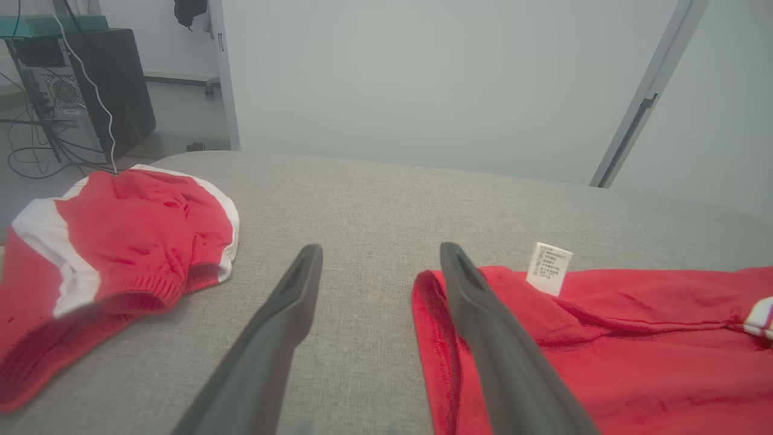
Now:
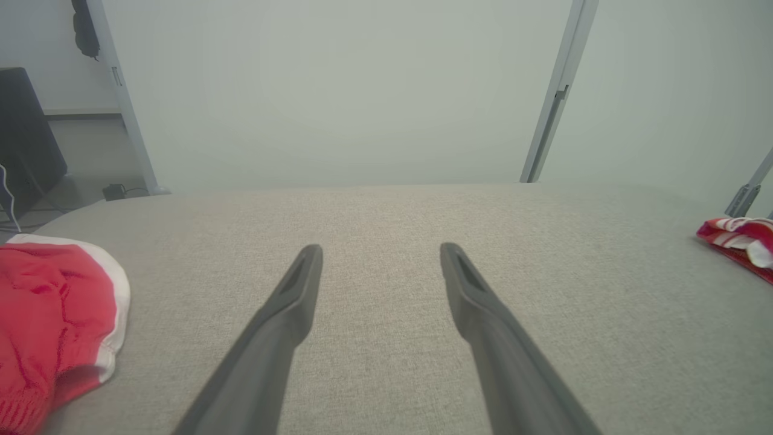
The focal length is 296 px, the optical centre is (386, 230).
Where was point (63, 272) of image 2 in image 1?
[183, 195]
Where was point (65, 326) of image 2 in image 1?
[195, 233]
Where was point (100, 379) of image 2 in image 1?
[219, 279]
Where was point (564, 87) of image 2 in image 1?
[652, 95]
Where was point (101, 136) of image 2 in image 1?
[187, 100]
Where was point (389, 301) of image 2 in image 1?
hidden
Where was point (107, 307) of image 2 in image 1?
[223, 226]
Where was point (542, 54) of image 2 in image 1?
[634, 57]
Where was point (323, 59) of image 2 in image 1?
[408, 43]
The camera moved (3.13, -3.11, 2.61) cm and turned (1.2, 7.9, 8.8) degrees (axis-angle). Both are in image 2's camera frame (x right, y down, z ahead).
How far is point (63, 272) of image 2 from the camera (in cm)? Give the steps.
Same point in image 1: (183, 195)
Lens distortion: too large to triangulate
Depth by eye ≈ 24.3 cm
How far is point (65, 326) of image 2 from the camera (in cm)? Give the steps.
Same point in image 1: (195, 233)
Lens distortion: too large to triangulate
Depth by eye ≈ 18.2 cm
